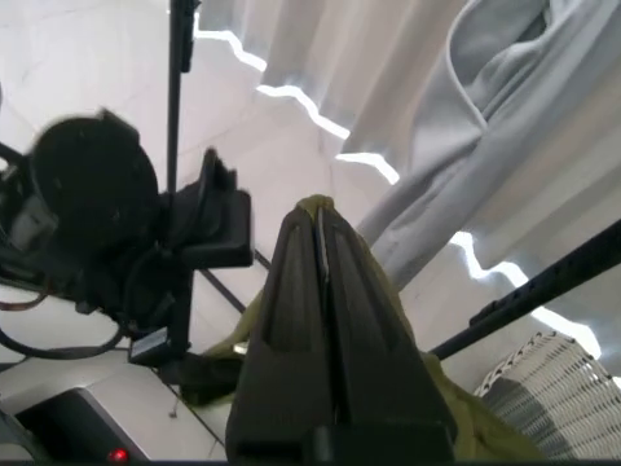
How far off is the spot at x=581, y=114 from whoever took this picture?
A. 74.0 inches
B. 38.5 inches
B
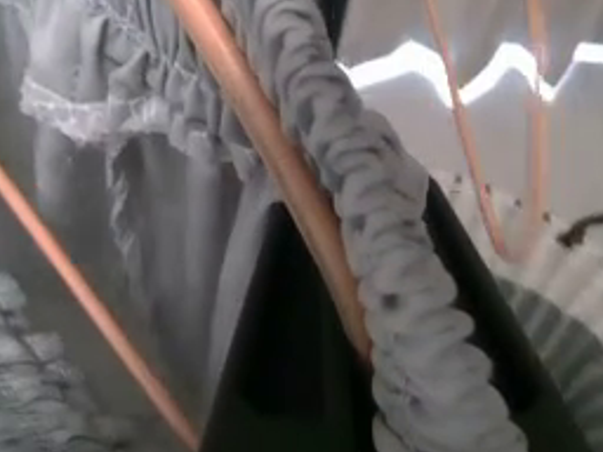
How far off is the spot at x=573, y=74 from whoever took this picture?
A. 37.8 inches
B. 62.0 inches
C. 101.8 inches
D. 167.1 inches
B
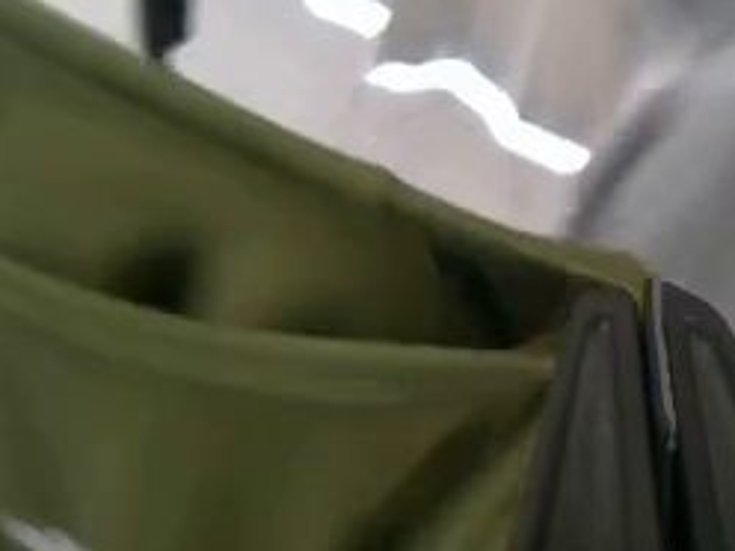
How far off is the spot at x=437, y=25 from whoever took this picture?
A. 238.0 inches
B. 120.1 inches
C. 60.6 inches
C
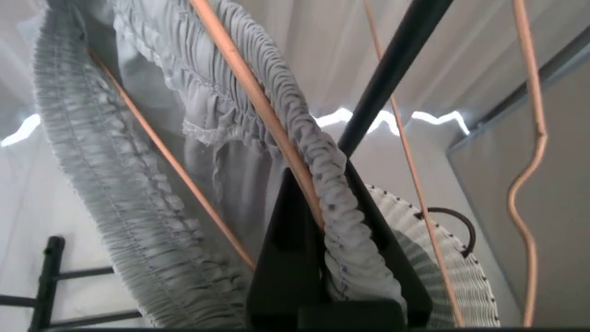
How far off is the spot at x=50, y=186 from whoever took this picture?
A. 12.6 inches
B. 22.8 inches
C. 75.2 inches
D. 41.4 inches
D
